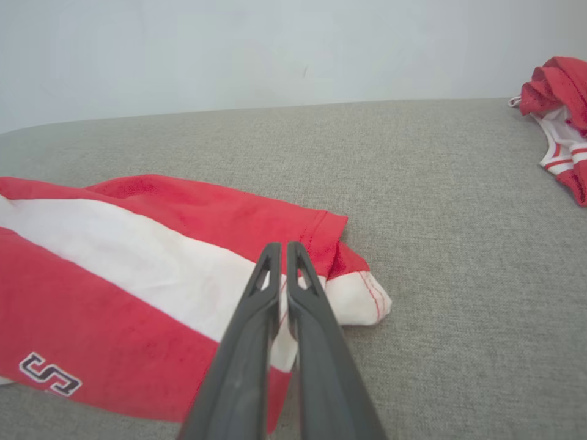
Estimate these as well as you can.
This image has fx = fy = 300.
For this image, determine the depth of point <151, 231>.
approximately 14.2 centimetres
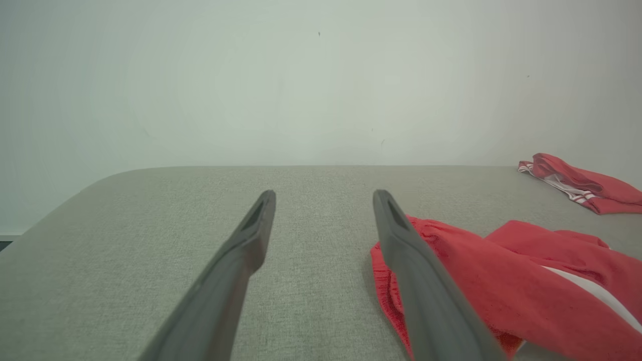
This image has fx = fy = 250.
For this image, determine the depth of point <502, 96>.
approximately 64.7 centimetres
